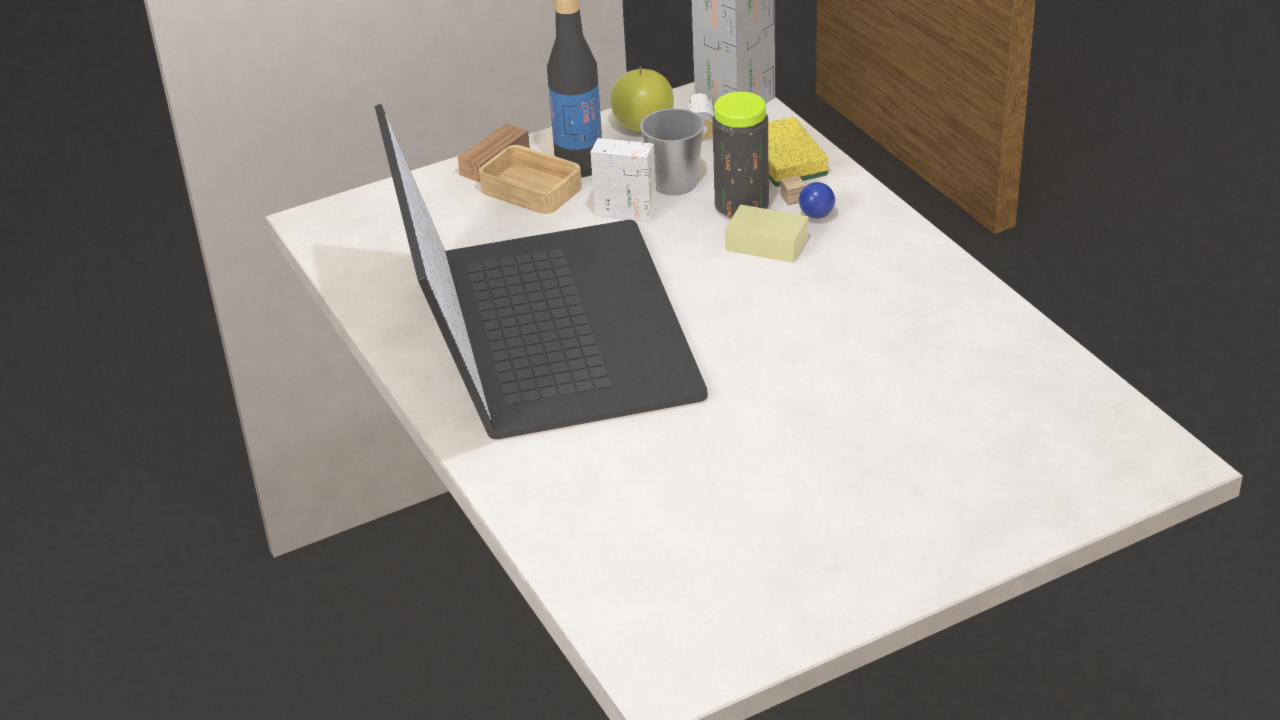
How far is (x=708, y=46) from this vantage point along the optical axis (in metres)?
2.377

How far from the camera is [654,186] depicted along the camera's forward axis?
2.240 m

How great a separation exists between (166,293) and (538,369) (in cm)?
185.0

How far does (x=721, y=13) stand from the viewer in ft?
7.652

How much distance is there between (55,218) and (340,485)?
1209 millimetres

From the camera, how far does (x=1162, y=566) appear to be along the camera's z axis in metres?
2.959

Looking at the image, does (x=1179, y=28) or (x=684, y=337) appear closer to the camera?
(x=684, y=337)

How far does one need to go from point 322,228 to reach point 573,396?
46.8cm

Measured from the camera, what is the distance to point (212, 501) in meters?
3.184

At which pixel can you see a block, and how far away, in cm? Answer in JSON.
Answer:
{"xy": [490, 149], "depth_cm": 233.9}

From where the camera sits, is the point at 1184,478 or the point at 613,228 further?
the point at 613,228

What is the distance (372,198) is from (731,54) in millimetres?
476

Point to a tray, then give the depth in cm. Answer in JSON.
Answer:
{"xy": [530, 179], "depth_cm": 232.3}

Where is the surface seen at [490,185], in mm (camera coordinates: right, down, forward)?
(-180, -210, 2291)

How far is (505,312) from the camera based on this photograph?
6.861ft

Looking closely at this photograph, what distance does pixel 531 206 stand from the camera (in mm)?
2270

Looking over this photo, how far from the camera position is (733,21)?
2325 millimetres

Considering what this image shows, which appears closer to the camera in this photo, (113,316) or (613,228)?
(613,228)

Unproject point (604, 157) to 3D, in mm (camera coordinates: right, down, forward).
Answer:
(-41, -234, 2202)
